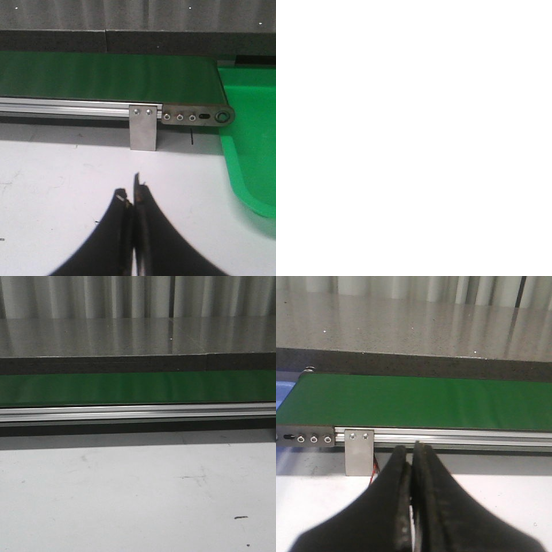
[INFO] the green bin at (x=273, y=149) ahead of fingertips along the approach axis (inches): 9
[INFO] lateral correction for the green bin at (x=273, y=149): right
